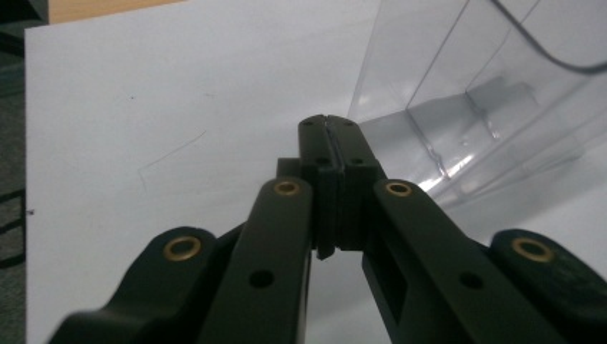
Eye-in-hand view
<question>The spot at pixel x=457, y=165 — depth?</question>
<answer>6 in</answer>
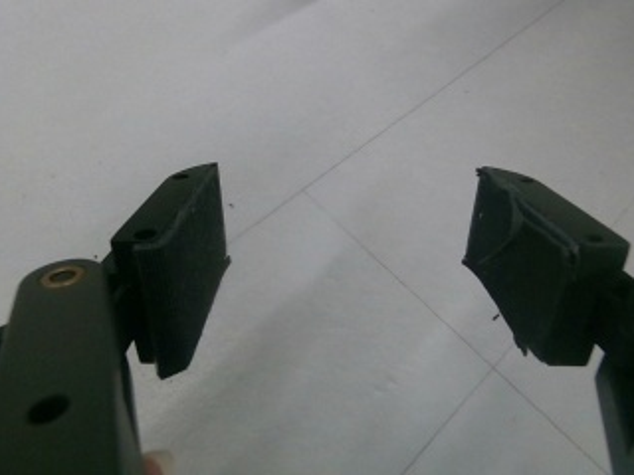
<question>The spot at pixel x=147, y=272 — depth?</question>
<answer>3 in</answer>
